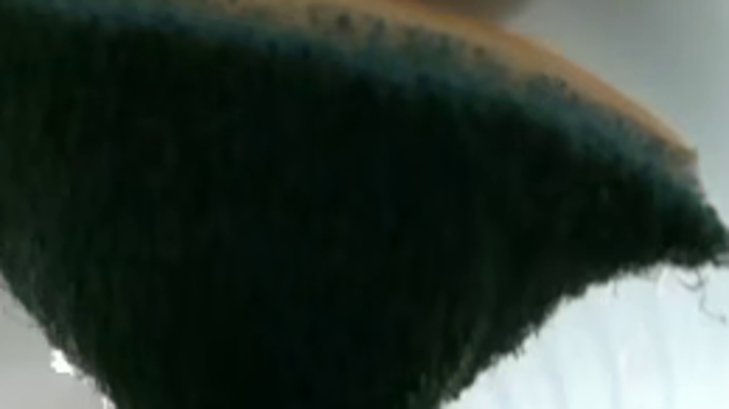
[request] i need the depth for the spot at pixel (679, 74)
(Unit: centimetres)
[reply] Maybe 10.8 centimetres.
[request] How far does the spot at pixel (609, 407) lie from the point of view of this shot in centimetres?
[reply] Roughly 12.3 centimetres from the viewpoint.
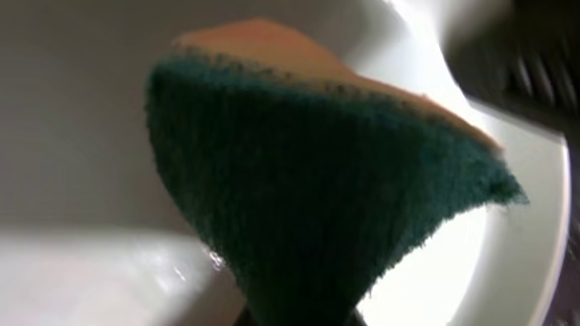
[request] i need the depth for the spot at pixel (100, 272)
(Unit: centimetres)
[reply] Maybe 11.2 centimetres.
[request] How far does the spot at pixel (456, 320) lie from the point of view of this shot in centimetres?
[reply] Roughly 14.6 centimetres from the viewpoint.
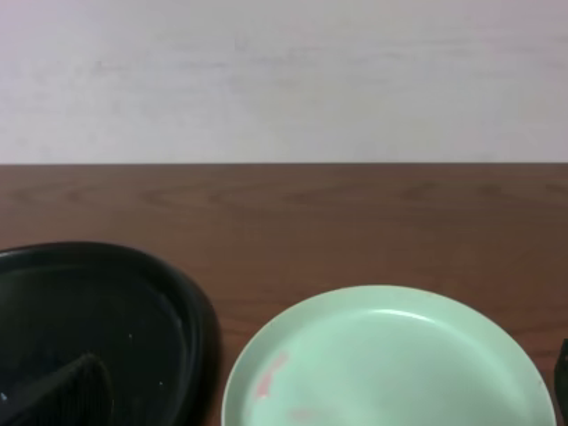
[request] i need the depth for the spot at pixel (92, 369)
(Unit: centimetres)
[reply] Maybe 9.4 centimetres.
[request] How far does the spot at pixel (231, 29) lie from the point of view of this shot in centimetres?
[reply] Roughly 58.0 centimetres from the viewpoint.
